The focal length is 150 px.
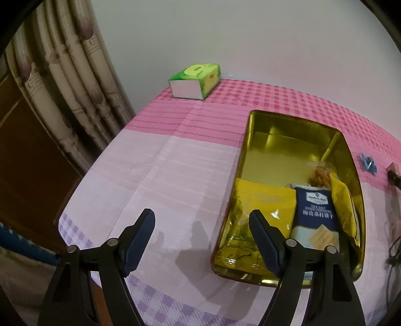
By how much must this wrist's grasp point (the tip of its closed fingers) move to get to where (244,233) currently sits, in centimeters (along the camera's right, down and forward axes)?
(4.1, 2.4, 0.2)

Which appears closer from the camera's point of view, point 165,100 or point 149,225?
point 149,225

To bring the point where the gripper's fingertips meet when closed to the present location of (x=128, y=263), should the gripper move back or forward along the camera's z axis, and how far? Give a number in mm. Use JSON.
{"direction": "back", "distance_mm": 69}

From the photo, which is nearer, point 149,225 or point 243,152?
point 149,225

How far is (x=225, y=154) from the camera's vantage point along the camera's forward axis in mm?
244

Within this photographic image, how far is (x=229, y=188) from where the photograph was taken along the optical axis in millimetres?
208

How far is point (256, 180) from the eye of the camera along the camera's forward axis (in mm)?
205

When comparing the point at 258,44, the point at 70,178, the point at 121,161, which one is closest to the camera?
the point at 121,161

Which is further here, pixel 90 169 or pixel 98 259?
pixel 90 169

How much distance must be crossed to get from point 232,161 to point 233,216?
0.356 feet

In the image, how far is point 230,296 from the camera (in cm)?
12.5

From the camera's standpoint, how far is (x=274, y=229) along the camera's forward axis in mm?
81

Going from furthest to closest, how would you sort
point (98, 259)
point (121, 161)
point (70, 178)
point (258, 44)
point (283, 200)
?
point (70, 178) > point (258, 44) > point (121, 161) > point (283, 200) > point (98, 259)

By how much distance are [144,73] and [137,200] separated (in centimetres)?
56.6

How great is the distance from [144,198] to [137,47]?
0.59 m

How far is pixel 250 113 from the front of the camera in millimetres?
225

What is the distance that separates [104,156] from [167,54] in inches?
16.34

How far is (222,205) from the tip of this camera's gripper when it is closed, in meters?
0.07

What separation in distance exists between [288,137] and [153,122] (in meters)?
0.28

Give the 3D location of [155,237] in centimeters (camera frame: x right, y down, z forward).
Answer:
(-5.9, 8.7, 18.0)

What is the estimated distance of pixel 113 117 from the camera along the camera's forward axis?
2.217 feet

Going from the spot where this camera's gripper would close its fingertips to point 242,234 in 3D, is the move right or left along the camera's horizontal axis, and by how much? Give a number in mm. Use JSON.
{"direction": "right", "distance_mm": 39}

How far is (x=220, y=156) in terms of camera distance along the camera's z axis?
0.798 ft

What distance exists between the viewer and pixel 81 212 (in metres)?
0.21

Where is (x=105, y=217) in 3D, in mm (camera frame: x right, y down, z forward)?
(-152, 76, 204)

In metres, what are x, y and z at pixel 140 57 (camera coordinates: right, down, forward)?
(-0.244, -0.453, 0.462)

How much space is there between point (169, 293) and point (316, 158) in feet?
0.97
